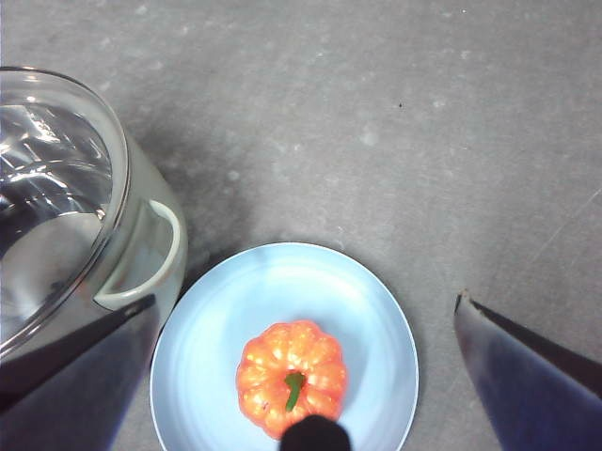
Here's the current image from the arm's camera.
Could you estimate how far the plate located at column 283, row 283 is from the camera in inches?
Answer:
14.5 inches
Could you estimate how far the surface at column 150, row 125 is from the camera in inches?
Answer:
18.3 inches
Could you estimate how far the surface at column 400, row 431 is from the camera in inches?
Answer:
11.7 inches
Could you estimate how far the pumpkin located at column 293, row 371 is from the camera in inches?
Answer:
11.2 inches
